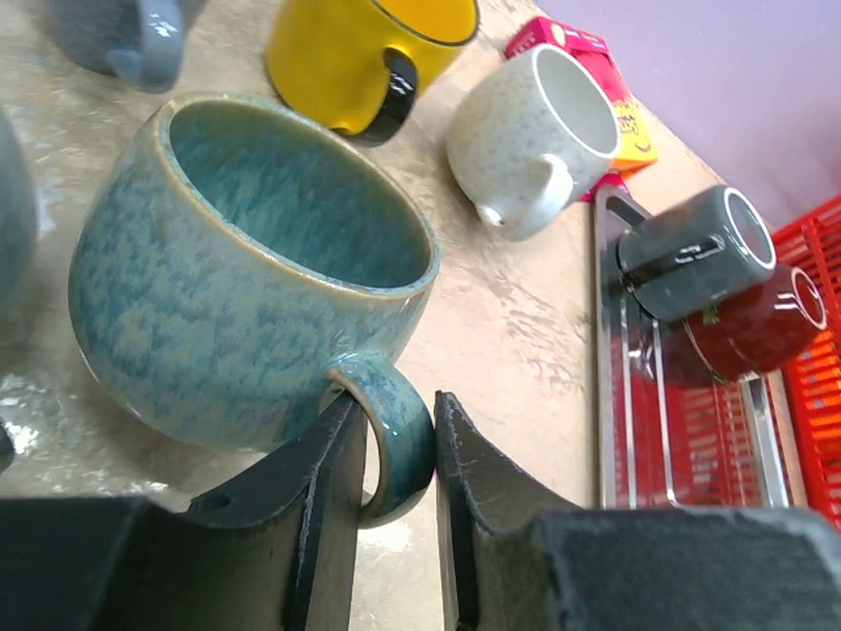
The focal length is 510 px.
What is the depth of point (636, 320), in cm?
41.5
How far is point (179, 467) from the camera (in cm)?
18.8
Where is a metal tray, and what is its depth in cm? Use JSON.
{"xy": [676, 446], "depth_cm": 38.6}
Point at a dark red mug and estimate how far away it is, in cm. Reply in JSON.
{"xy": [754, 331], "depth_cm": 43.1}
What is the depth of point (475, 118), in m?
0.30
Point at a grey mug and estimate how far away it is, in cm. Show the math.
Position in the image: (697, 255)
Edge pixels: (672, 209), (718, 302)
Span in pixels = sqrt((718 - 672)^2 + (302 - 209)^2) = 104 px
True span: about 8.2 cm
Distance = focal length * true span / span in pixels = 510 * 8.2 / 104 = 40.2 cm
